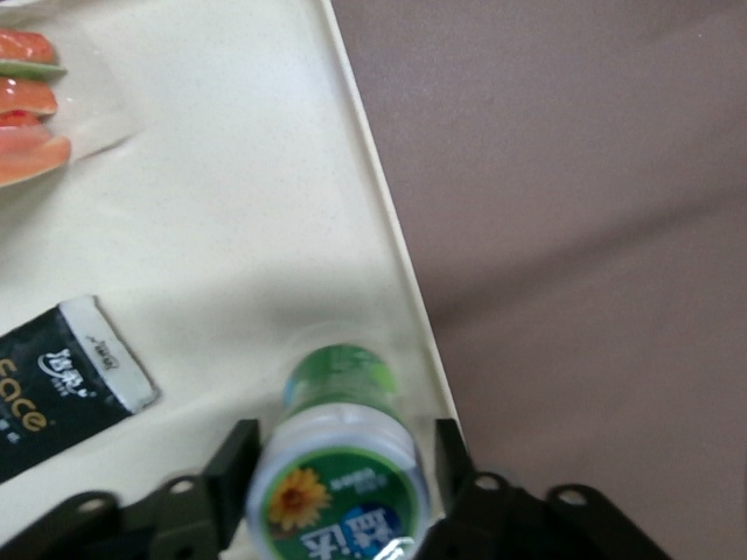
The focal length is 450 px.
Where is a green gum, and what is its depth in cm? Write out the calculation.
Pixel: (337, 467)
Opposite edges: (263, 452), (418, 452)
Span in the image = 418 - 263 = 155 px
Real span ≈ 4.6 cm
Depth = focal length · real span / span in the image = 450 · 4.6 / 155 = 13.4 cm
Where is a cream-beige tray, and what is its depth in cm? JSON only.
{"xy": [234, 210], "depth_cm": 19.3}
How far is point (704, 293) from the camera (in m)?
0.208
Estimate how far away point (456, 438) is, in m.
0.129
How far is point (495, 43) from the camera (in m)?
0.186
